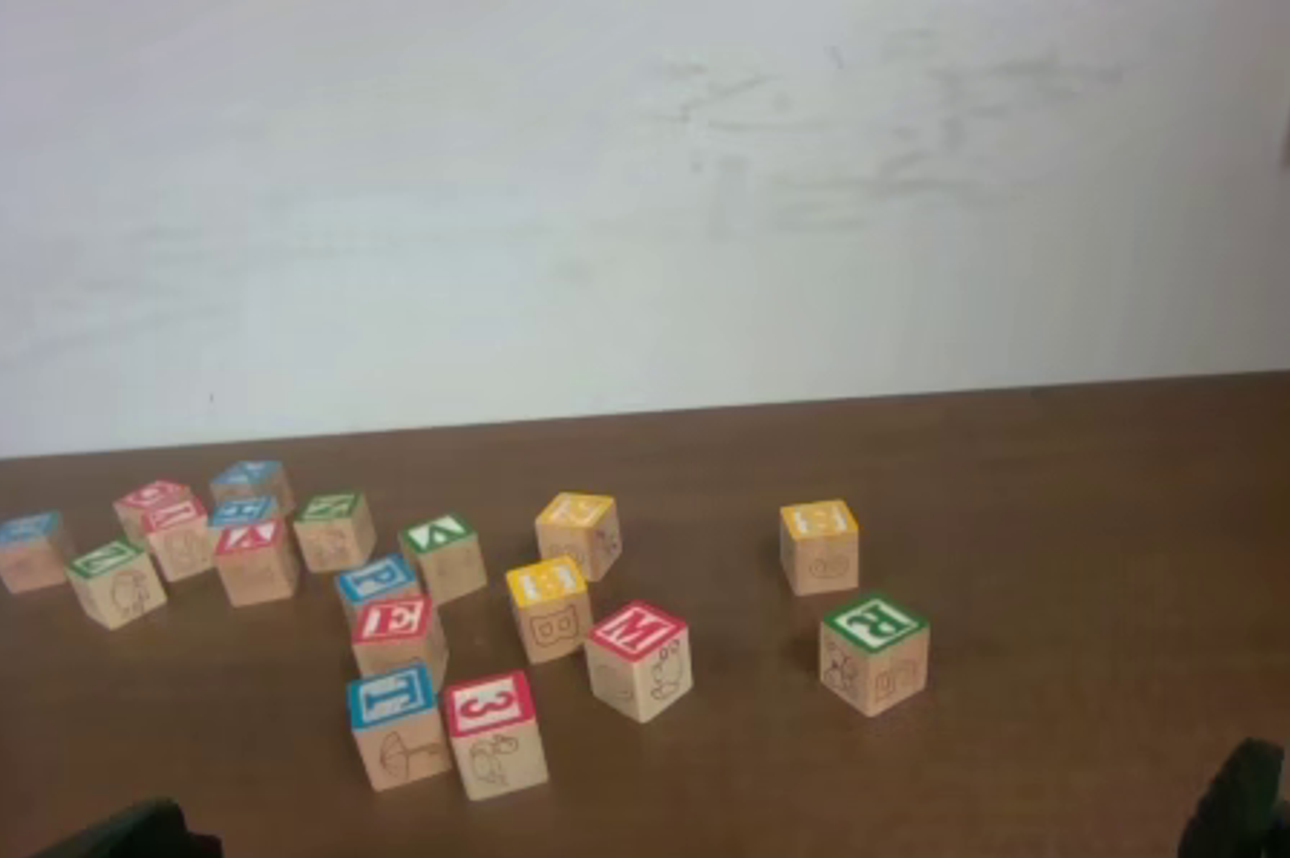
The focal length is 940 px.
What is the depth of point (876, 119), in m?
0.532
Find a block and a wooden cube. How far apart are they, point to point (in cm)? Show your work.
Block: at (499, 752), depth ≈ 33.0 cm
Wooden cube: at (640, 666), depth ≈ 35.2 cm
Difference across the image ≈ 5.6 cm
Depth difference = 35.2 - 33.0 = 2.2 cm
Distance = sqrt(difference across the image^2 + depth difference^2) = sqrt(5.6^2 + 2.2^2) = 6.0 cm
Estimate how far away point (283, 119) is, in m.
0.549
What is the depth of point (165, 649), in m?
0.438
